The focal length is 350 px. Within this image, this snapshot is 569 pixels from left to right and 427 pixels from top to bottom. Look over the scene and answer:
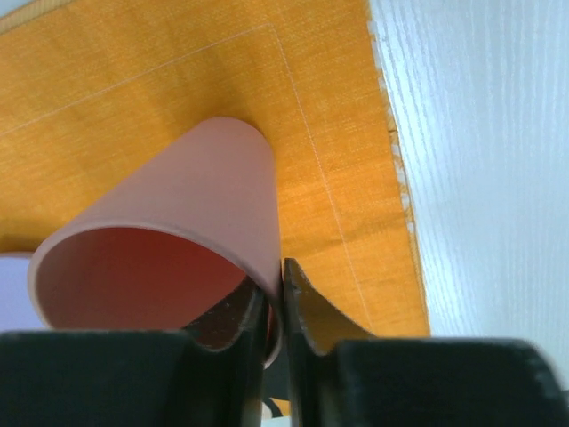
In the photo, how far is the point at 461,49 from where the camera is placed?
0.191 meters

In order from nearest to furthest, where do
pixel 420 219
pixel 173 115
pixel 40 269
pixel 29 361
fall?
pixel 29 361
pixel 40 269
pixel 173 115
pixel 420 219

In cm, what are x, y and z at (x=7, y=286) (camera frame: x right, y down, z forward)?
(-22.6, 5.7, 28.1)

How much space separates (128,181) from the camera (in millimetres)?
127

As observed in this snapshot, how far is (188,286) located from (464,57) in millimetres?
194

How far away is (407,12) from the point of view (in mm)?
182

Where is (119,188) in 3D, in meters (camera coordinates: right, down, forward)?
(-0.058, -0.010, 0.121)

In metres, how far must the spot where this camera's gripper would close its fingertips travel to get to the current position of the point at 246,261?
0.046

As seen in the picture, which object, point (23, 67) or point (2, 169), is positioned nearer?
point (23, 67)

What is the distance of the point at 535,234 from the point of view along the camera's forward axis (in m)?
0.255

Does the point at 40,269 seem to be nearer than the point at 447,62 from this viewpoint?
Yes

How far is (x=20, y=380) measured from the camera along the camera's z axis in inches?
1.22

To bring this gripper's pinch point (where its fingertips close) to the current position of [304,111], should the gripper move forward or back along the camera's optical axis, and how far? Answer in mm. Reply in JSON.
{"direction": "forward", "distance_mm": 60}

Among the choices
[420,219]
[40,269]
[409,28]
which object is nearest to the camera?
[40,269]

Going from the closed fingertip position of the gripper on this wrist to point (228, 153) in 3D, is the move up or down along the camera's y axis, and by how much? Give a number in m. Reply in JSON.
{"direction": "up", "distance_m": 0.050}

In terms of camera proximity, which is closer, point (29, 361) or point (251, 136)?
point (29, 361)

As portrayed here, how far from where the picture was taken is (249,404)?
0.080m

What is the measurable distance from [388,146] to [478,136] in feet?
0.186

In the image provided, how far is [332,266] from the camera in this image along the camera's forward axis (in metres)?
0.272

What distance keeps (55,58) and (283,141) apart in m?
0.138

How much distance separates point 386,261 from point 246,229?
17.9 centimetres

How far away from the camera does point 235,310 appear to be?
0.090 meters

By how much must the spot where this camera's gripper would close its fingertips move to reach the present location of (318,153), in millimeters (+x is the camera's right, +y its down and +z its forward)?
(26, -60, 74)

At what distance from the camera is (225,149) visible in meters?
0.166

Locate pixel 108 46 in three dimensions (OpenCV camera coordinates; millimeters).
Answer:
(-98, -95, 192)

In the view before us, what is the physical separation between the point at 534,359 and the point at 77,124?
0.249 metres

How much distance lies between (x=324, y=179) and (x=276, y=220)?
3.47 inches
